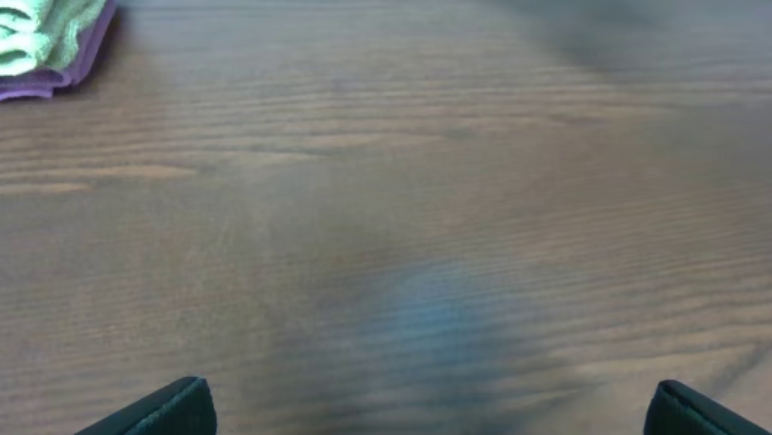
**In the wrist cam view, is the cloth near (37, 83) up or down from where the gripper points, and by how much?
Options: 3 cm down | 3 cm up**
3 cm up

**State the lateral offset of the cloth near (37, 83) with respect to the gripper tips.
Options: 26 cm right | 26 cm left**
26 cm left

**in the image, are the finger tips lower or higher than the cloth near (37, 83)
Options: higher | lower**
lower

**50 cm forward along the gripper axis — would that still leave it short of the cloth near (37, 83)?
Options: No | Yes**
No

